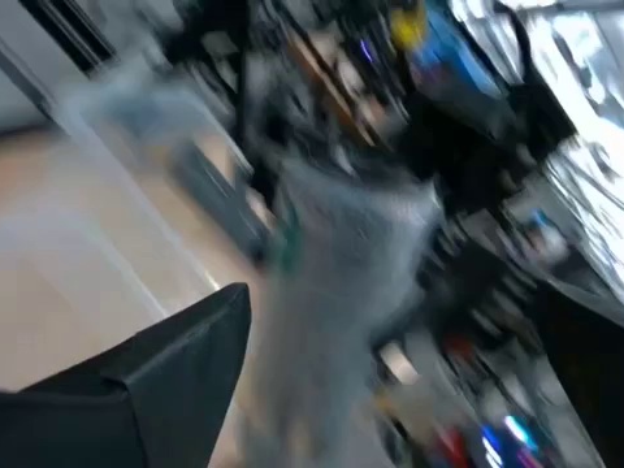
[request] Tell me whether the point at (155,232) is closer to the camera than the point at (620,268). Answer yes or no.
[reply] yes
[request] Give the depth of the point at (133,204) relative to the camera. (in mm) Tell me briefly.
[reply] 526 mm.
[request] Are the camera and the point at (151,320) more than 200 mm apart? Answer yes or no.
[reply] yes
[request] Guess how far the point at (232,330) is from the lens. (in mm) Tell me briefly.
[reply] Somewhere near 98 mm.
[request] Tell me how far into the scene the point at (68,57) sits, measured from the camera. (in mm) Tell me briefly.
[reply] Maybe 570 mm.
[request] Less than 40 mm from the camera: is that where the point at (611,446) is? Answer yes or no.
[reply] no
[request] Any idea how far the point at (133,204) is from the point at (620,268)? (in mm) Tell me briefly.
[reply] Around 4259 mm, point to point.
